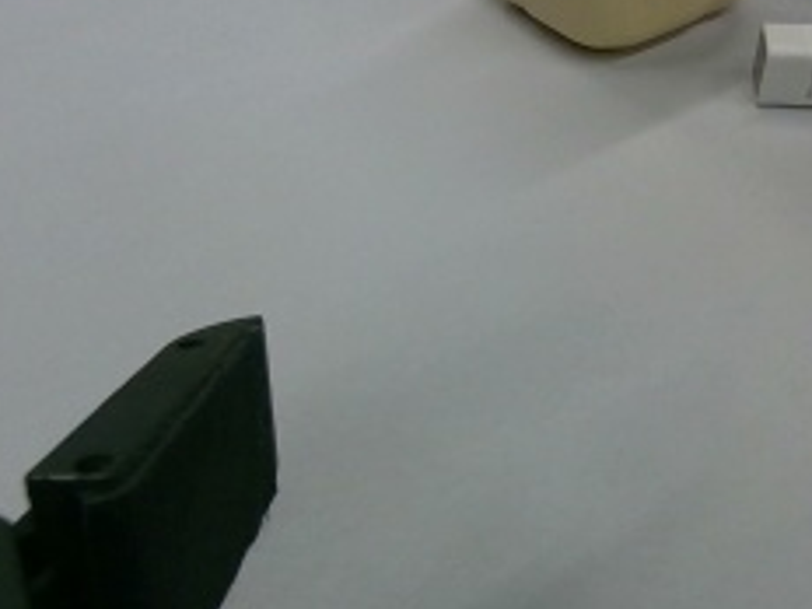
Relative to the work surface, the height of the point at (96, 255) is 0 cm.
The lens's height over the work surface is 14 cm.
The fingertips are 5 cm off the work surface.
